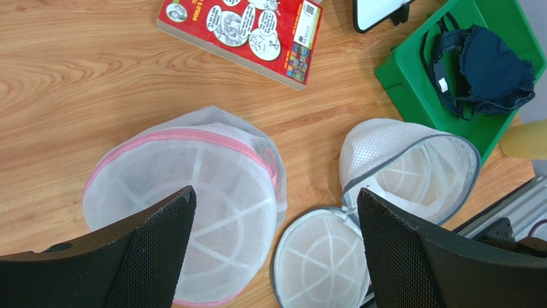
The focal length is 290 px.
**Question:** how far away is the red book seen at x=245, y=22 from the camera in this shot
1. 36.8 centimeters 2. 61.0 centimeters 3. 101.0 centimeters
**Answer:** 1

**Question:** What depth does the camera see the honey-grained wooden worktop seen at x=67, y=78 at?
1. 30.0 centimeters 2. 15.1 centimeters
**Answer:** 1

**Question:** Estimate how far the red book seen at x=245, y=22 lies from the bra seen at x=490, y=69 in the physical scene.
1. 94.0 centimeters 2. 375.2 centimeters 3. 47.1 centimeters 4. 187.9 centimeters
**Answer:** 3

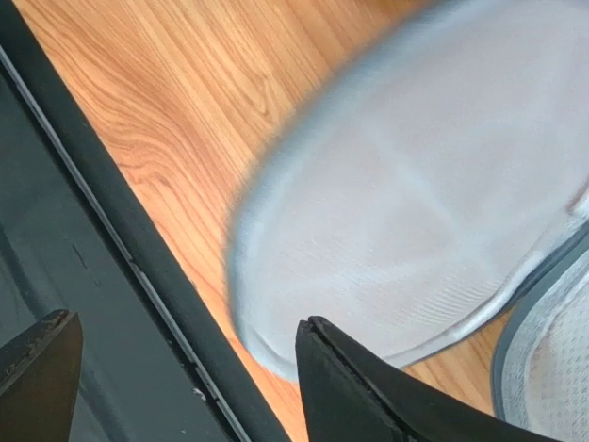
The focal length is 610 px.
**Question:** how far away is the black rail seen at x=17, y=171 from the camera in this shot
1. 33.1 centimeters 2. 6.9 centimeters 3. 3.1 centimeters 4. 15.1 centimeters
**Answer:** 1

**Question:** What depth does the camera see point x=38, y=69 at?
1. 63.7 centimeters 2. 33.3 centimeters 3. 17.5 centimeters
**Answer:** 2

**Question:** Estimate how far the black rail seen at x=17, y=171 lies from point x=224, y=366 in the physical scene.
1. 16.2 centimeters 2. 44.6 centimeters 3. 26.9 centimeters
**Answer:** 1

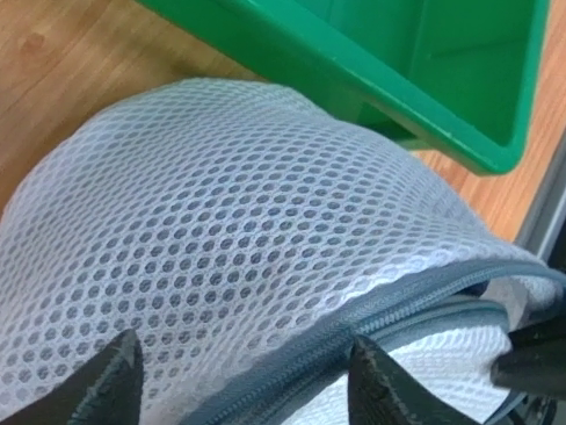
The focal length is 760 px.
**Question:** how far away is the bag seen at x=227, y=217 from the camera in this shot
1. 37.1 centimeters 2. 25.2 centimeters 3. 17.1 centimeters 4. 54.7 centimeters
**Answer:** 3

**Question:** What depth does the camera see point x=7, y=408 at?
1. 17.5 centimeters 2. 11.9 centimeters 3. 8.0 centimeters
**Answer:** 1

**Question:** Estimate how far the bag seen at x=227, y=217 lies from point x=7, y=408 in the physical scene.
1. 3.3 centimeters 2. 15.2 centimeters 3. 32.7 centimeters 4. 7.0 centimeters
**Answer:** 4

